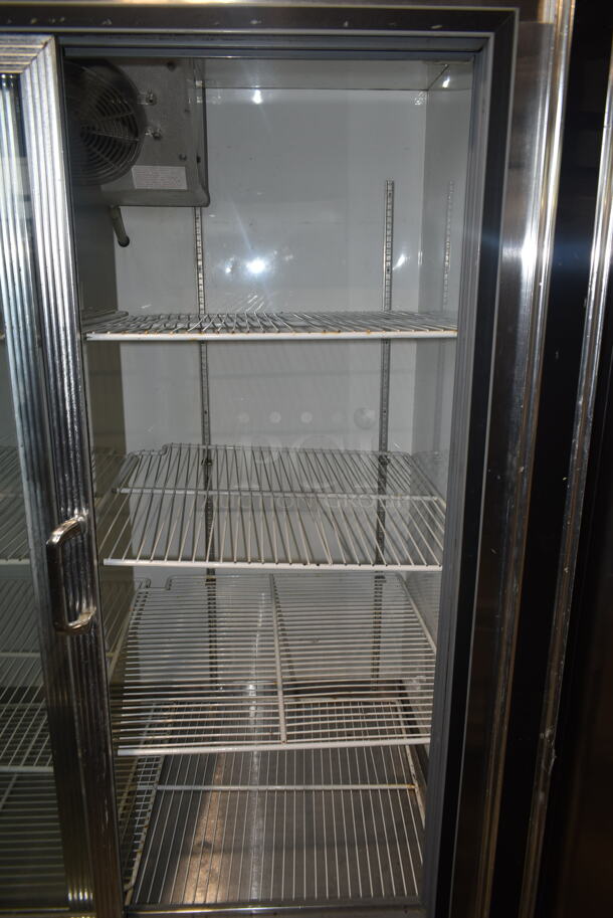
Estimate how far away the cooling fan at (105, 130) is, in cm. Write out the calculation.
Opposite edges: (90, 60), (105, 184)
Physical size ~ 20.4 cm
Size in the image = sqrt((105 - 90)**2 + (184 - 60)**2) = 125 px
Focal length ~ 690 px
Depth = focal length * physical size / size in the image = 690 * 20.4 / 125 = 112.6 cm
